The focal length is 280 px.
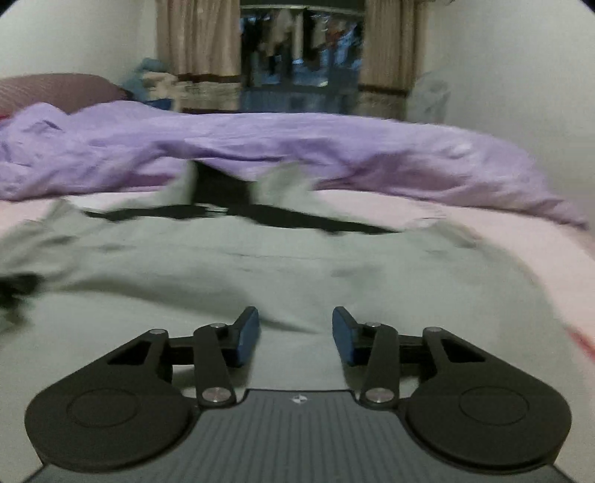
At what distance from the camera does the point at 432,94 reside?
190.6 cm

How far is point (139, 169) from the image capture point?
417mm

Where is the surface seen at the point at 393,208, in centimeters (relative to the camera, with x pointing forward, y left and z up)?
(38.4, -13.5, 5.8)

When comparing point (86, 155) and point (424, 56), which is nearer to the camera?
point (86, 155)

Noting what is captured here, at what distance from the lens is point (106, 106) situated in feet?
3.666

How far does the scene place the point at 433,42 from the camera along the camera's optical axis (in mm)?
1852

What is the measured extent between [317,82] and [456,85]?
65.56 inches

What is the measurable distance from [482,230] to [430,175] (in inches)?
5.44

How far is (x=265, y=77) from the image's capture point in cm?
277.7

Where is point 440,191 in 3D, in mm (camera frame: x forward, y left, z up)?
(432, -243, 100)

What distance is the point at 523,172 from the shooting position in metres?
0.574

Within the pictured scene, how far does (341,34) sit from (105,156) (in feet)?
10.034

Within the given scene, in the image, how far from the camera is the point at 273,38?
7.724 ft

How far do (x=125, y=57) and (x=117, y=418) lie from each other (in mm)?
2972

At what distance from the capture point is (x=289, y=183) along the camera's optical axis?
11.90 inches

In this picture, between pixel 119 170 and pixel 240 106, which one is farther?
pixel 240 106

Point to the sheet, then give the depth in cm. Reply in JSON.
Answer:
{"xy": [520, 238], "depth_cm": 33.3}

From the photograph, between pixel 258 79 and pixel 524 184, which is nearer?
pixel 524 184
